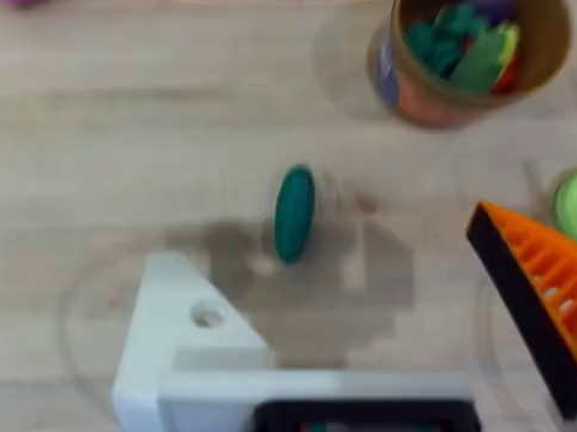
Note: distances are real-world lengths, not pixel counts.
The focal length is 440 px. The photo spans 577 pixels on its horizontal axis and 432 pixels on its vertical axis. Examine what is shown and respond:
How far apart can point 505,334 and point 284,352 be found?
20.8 cm

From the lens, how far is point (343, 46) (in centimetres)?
49.0

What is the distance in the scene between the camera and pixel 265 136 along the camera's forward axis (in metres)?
0.452

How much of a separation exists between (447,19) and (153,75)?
0.965 feet

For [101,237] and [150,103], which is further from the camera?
[150,103]

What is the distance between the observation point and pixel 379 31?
1.627 feet

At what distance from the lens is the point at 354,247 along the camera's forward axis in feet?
1.406

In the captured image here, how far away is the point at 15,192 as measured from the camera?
1.356 feet

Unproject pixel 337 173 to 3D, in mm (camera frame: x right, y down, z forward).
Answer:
(49, -43, 448)

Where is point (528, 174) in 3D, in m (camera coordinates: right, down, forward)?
(0.245, -0.042, 0.464)

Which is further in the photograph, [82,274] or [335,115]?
[335,115]

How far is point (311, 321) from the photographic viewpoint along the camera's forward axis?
1.338 feet

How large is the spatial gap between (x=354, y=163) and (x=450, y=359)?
207 millimetres

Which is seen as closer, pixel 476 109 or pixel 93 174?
pixel 476 109

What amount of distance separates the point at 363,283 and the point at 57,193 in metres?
0.310

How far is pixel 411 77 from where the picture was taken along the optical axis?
38.3 centimetres

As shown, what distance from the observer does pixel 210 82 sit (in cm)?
46.4

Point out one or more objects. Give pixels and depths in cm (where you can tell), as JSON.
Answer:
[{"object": "dark green vegetable", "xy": [292, 215], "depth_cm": 37.7}, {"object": "bare white mount", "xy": [177, 342]}]
